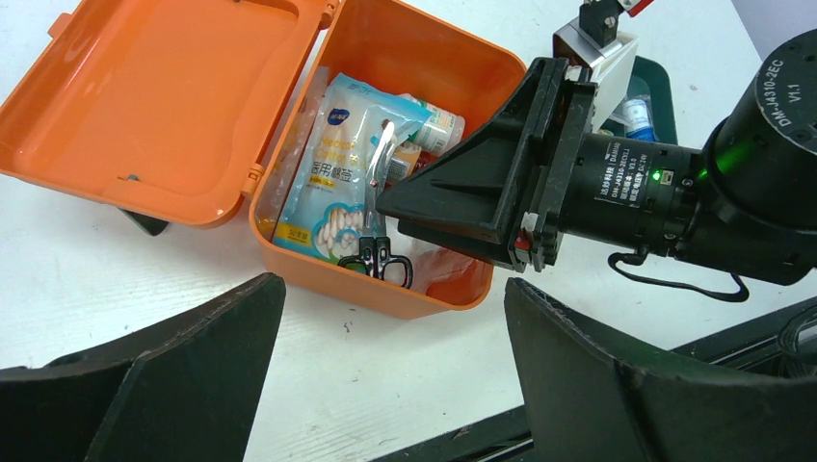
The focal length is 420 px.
Q: What's the along-axis gap between the gripper tips and the small bottle located at (437, 126), in metres? Digits only.
A: 0.245
Q: Is the fingertip distance to the pale blue printed packet located at (338, 164) shorter than 0.1 m? Return a boolean.
A: false
Q: Gripper needs to go left or right to reach the small bottle located at (437, 126)?
A: right
